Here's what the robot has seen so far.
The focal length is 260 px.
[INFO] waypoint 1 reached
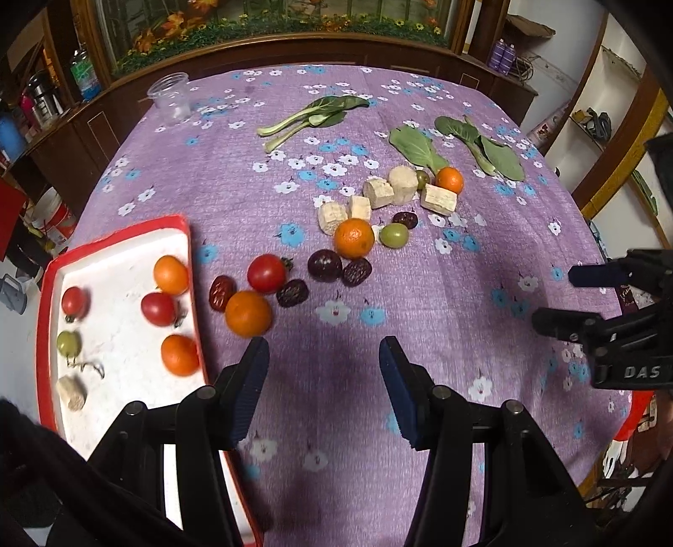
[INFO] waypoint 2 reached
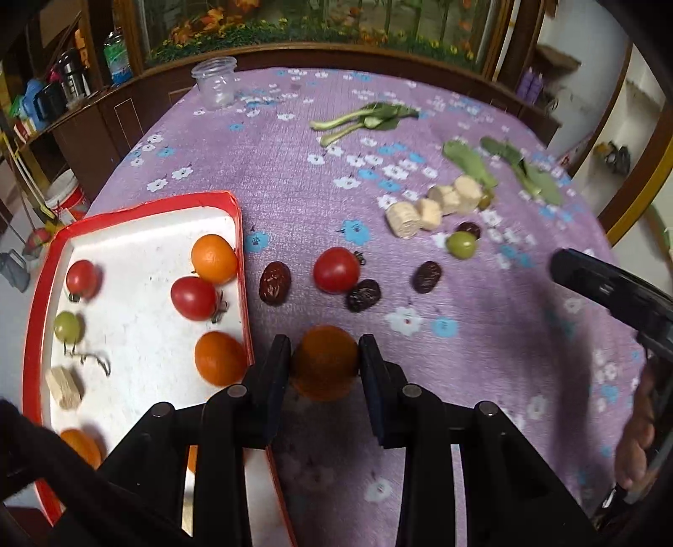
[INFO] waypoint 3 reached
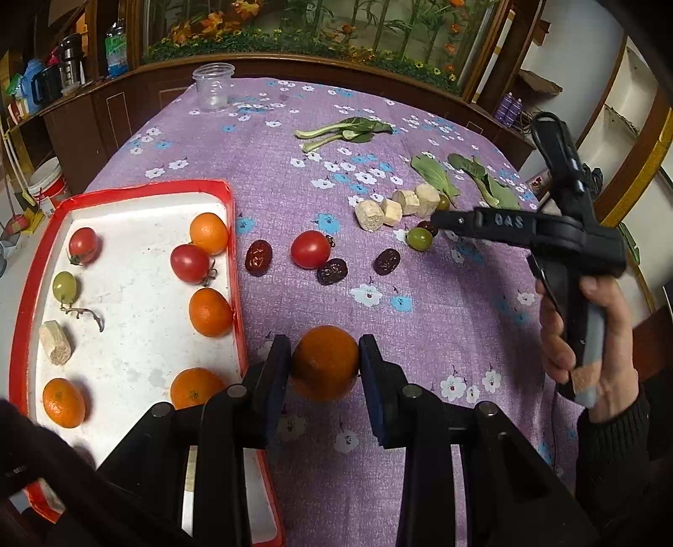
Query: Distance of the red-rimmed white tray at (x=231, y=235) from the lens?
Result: About 0.195 m
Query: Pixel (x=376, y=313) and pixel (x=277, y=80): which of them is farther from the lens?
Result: Pixel (x=277, y=80)
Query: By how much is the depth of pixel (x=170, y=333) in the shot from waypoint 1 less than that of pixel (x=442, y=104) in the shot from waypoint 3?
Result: 0.928 m
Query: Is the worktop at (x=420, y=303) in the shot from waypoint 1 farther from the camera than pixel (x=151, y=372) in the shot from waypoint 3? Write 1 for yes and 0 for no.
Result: 1
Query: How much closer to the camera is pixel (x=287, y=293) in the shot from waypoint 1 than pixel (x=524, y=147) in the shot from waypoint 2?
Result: 0.186 m
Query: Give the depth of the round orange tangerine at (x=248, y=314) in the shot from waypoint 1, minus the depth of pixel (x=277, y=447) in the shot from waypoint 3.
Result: 0.038 m
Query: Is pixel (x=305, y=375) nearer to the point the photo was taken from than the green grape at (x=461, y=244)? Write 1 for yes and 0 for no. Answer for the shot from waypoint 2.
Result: 1
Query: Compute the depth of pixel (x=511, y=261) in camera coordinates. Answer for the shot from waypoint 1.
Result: About 0.243 m
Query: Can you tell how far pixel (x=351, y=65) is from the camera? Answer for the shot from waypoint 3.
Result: About 0.936 m
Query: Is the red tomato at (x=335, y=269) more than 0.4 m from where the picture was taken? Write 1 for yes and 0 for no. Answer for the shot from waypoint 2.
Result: 0
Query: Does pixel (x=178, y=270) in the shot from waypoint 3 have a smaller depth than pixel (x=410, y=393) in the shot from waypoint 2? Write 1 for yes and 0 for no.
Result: 0
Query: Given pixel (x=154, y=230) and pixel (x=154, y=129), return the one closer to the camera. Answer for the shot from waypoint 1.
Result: Pixel (x=154, y=230)
